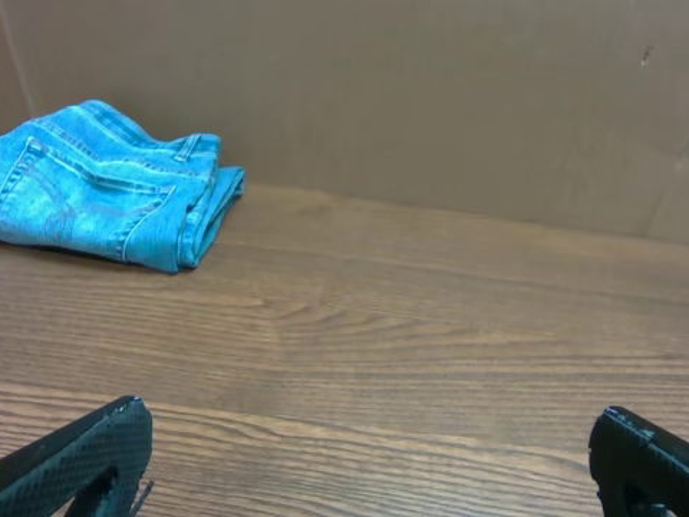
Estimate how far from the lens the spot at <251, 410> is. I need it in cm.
30.3 cm.

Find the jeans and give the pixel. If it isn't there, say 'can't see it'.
<94, 183>

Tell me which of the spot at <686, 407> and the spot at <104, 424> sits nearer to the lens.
The spot at <104, 424>.

